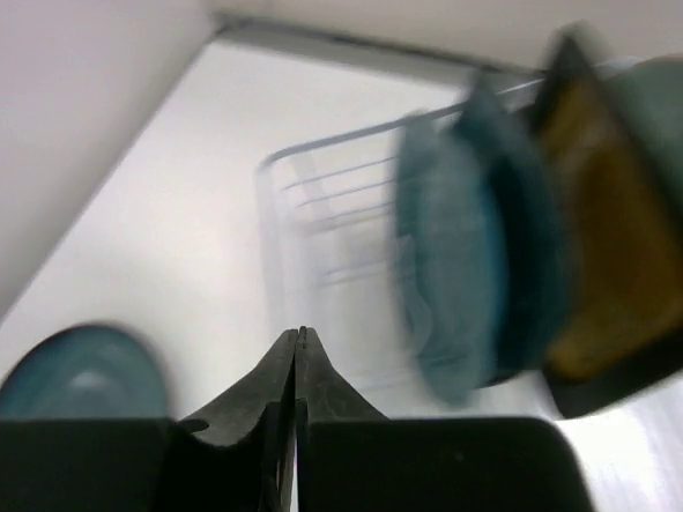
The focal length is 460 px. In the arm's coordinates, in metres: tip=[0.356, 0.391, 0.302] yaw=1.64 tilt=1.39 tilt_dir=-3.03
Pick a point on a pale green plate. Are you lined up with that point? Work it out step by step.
Pale green plate: pixel (654, 104)
Spot straight below the gripper: (389, 456)
Error right in the picture ≈ 0.162 m
Error up in the picture ≈ 0.121 m
Picture right, in the arm's axes = (cos(yaw), sin(yaw)) = (cos(1.64), sin(1.64)) = (-0.069, 0.998)
Picture up, in the arm's axes = (-sin(yaw), cos(yaw)) = (-0.998, -0.069)
Move = error right × picture right + error up × picture up = 0.162 × (-0.069, 0.998) + 0.121 × (-0.998, -0.069) = (-0.132, 0.153) m
New position = tip + move = (0.356, 0.391) + (-0.132, 0.153) = (0.224, 0.544) m
Distance to move = √((-0.132)² + 0.153²) = 0.202 m
Lined up (within 0.02 m)? 0.202 ≥ 0.02, so no
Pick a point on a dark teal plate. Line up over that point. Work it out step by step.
Dark teal plate: pixel (521, 254)
Spot straight below the gripper: (389, 456)
Error right in the picture ≈ 0.092 m
Error up in the picture ≈ 0.064 m
Picture right, in the arm's axes = (cos(yaw), sin(yaw)) = (cos(1.64), sin(1.64)) = (-0.069, 0.998)
Picture up, in the arm's axes = (-sin(yaw), cos(yaw)) = (-0.998, -0.069)
Move = error right × picture right + error up × picture up = 0.092 × (-0.069, 0.998) + 0.064 × (-0.998, -0.069) = (-0.070, 0.087) m
New position = tip + move = (0.356, 0.391) + (-0.070, 0.087) = (0.286, 0.478) m
Distance to move = √((-0.070)² + 0.087²) = 0.112 m
Lined up before moving (within 0.02 m)? 0.112 ≥ 0.02, so no
